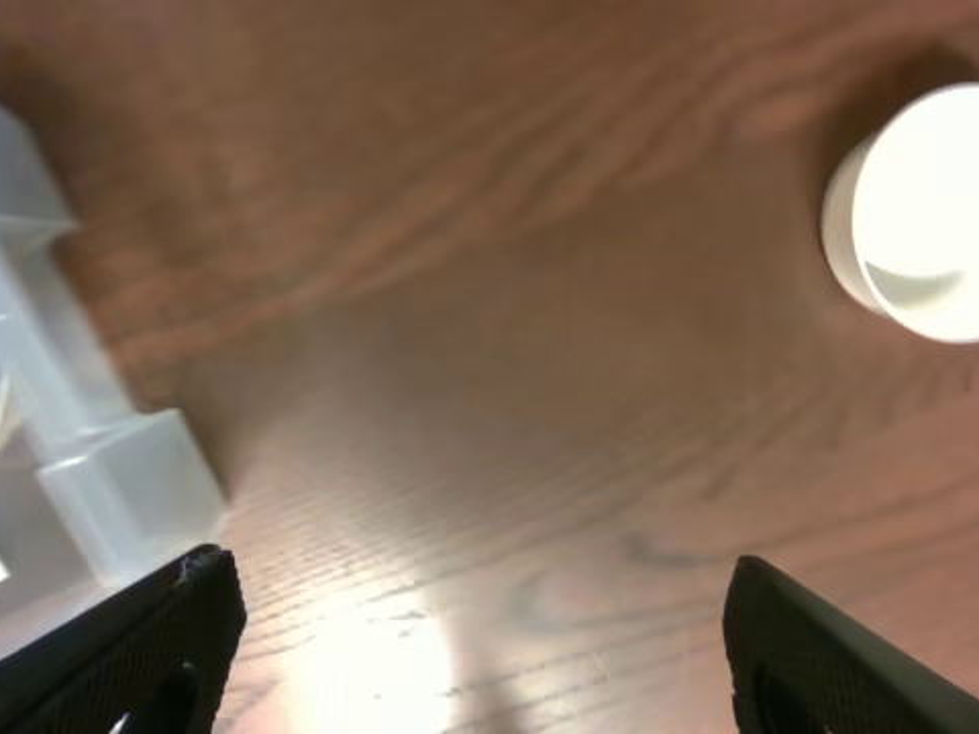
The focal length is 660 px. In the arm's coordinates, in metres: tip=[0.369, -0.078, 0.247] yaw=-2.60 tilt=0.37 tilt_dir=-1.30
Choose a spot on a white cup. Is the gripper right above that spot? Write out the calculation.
White cup: at (953, 211)
Going straight down, the gripper lands at: (425, 393)
Gap right in the image ≈ 0.292 m
Gap up in the image ≈ 0.102 m
Image right, in the arm's axes = (cos(yaw), sin(yaw)) = (cos(-2.60), sin(-2.60)) = (-0.857, -0.516)
Image up, in the arm's axes = (-sin(yaw), cos(yaw)) = (0.516, -0.857)
Move = gap right × image right + gap up × image up = 0.292 × (-0.857, -0.516) + 0.102 × (0.516, -0.857) = (-0.198, -0.238) m
Target = tip + move = (0.369, -0.078) + (-0.198, -0.238) = (0.171, -0.316) m
Length of the move = √((-0.198)² + (-0.238)²) = 0.310 m
Lined up (within 0.02 m)? 0.310 ≥ 0.02, so no
